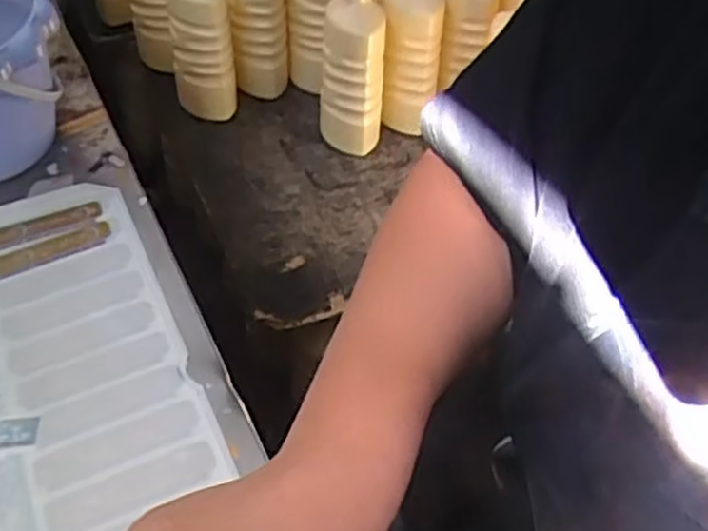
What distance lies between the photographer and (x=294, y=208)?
36.68 inches

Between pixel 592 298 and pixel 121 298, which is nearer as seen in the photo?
pixel 592 298

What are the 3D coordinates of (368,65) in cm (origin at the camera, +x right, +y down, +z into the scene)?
(1.6, -23.2, 89.5)

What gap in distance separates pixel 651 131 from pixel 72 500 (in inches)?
13.36

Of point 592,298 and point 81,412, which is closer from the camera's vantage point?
point 592,298

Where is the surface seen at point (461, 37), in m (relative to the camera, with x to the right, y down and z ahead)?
(0.137, -0.293, 1.000)

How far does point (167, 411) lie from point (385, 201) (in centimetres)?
55.1

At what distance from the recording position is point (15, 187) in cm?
57.1

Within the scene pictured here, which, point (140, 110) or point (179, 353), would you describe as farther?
point (140, 110)

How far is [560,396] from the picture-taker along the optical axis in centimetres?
29.0

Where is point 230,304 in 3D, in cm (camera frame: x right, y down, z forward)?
(-20.4, 6.4, 124.6)

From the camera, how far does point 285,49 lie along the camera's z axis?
103.4cm

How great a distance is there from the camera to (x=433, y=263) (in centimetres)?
37.0

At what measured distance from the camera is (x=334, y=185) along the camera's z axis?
0.963 m

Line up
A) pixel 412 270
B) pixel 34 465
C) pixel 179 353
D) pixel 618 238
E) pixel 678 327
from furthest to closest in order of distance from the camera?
pixel 179 353 > pixel 34 465 > pixel 412 270 > pixel 618 238 > pixel 678 327

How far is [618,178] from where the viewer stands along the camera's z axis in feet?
0.896

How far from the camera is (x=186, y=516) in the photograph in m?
0.272

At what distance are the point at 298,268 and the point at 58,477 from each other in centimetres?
47.4

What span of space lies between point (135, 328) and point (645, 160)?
0.337m

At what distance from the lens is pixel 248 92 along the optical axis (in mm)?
1093

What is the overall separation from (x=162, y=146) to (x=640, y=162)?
114.0 cm

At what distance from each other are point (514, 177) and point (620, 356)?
10.4 cm

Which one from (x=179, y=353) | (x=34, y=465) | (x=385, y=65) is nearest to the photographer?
(x=34, y=465)
